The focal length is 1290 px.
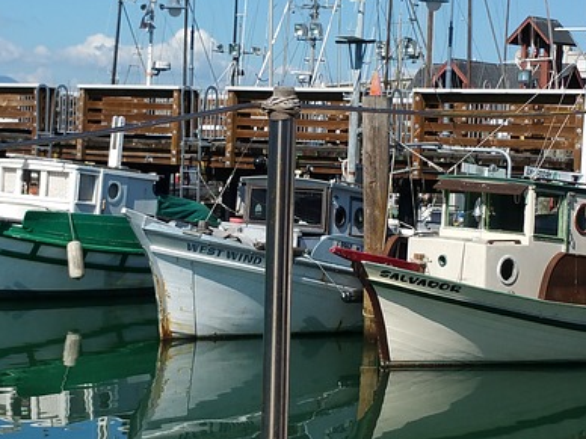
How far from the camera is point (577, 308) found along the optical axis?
17.8 meters

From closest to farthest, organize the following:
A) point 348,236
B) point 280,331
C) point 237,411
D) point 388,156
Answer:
point 280,331, point 237,411, point 388,156, point 348,236

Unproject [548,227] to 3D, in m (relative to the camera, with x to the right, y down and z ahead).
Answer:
(3.55, 0.09, 18.17)

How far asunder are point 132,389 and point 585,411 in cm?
559

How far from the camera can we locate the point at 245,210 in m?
23.2

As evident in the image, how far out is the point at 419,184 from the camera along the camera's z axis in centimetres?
2641

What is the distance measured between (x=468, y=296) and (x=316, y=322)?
4260 millimetres

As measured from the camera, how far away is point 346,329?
70.2 ft

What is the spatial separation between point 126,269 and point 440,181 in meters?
7.80

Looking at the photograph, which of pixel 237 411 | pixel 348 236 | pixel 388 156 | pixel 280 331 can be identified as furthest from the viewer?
pixel 348 236

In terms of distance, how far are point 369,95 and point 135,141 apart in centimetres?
608

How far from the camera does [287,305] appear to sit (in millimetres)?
3315

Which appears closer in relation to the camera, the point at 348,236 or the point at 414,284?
the point at 414,284

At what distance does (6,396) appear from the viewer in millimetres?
15253

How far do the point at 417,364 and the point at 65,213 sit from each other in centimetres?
846

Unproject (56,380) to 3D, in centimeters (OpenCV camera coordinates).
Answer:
(-304, 207, 1657)

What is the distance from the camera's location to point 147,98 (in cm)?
2971

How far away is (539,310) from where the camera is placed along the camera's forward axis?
17.5 metres

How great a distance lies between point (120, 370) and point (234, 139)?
10.1 metres

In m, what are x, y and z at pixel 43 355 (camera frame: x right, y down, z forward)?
(-3.59, 1.95, 18.51)

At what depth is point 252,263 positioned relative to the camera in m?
19.8
